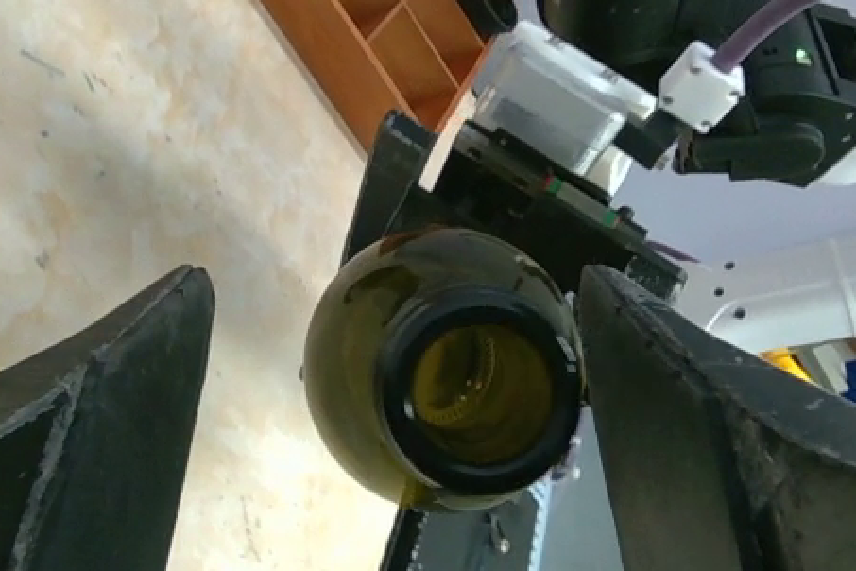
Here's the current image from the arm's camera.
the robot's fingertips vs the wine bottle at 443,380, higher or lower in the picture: higher
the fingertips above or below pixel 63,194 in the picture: below
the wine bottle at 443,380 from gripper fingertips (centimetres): 1.9
